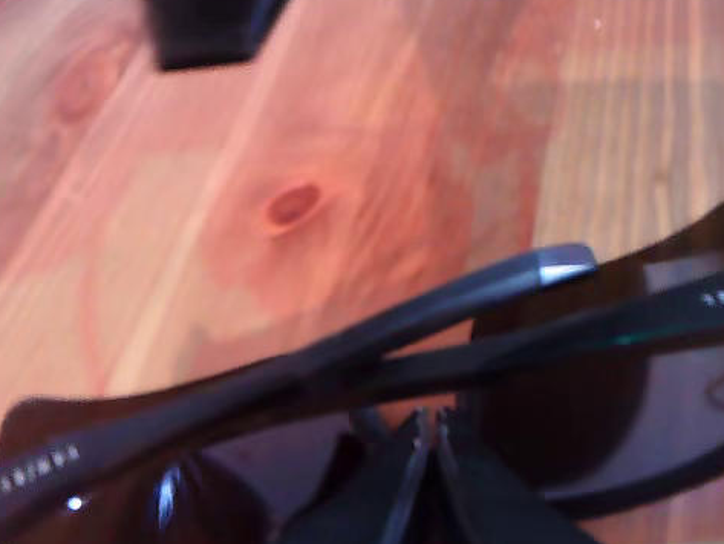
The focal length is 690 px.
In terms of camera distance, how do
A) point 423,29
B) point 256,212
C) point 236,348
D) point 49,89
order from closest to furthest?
point 236,348, point 256,212, point 423,29, point 49,89

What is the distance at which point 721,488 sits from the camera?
0.127 metres

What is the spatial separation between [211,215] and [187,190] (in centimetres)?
1.3

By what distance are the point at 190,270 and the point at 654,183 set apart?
0.392 feet

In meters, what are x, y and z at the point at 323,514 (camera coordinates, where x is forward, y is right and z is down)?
(0.092, -0.005, 0.032)

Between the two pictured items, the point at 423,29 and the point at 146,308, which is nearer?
the point at 146,308

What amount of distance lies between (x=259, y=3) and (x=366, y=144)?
126mm

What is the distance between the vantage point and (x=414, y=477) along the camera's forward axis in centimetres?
10.4

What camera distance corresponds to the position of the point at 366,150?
0.634 feet

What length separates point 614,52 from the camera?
19.4cm

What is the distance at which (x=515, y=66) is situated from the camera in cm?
19.9

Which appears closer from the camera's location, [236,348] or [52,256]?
[236,348]

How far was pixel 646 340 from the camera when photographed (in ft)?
0.279

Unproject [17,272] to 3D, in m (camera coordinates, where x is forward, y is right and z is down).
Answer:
(0.195, -0.093, 0.000)

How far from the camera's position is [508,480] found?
0.100m

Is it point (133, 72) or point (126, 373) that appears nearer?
point (126, 373)

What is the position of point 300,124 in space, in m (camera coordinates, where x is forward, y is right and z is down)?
(0.204, -0.018, -0.043)

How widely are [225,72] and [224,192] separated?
4.9 cm

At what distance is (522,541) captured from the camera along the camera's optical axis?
82mm

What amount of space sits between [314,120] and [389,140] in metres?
0.025

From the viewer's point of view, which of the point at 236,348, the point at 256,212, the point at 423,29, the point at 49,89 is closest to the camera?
the point at 236,348

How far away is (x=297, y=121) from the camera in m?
0.205

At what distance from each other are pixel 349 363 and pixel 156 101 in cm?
15.1
